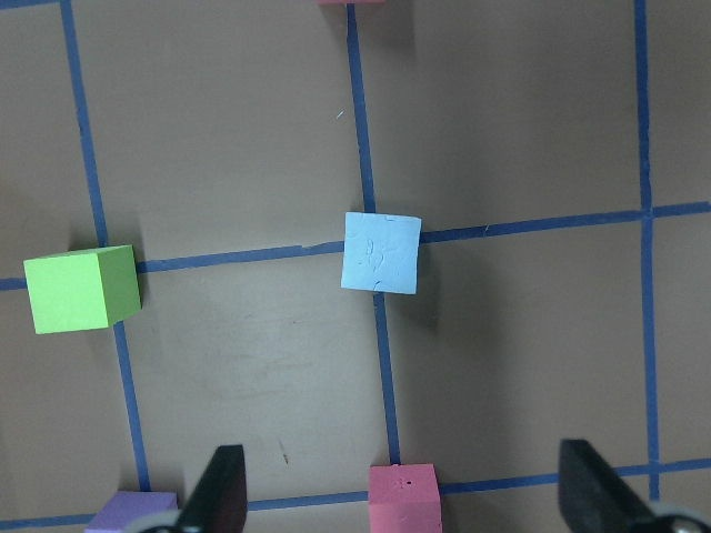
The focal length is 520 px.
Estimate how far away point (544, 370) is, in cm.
46.4
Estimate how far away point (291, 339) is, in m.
0.466
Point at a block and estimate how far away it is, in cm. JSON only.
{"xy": [84, 289], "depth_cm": 40.6}
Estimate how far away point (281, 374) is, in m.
0.470
